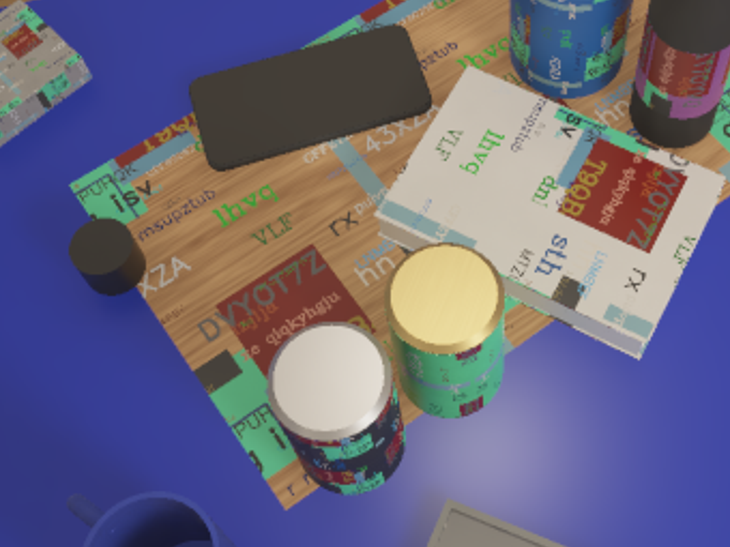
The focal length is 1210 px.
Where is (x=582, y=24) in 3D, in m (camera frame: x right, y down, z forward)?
(0.138, -0.158, 0.752)

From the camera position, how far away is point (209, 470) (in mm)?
755

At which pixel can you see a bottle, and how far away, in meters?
(696, 16), 0.683 meters

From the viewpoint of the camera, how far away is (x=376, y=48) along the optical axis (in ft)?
2.825

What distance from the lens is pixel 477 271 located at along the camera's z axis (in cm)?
65.8

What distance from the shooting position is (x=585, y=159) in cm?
78.4

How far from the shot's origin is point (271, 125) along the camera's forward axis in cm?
84.2

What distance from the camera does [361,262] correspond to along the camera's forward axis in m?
0.802

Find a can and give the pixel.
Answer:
(338, 406)

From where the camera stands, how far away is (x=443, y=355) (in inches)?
25.44

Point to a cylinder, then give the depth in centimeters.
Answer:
(108, 256), 78.4 centimeters

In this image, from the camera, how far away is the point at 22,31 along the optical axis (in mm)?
872
